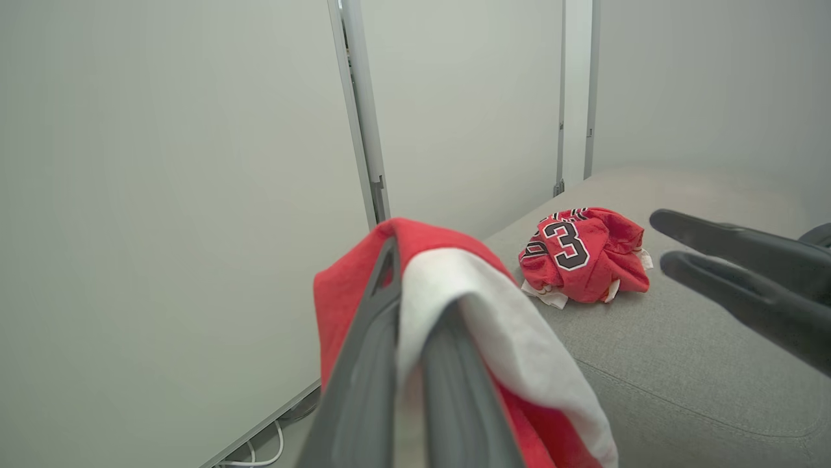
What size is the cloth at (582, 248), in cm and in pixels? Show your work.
Real size ≈ 13.7 cm
Endpoints: (576, 209), (590, 301)
Size in the image = √((590 − 576)² + (301 − 209)²) = 93 px
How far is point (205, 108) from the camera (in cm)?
50.4
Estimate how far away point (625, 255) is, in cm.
44.1
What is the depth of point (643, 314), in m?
0.41
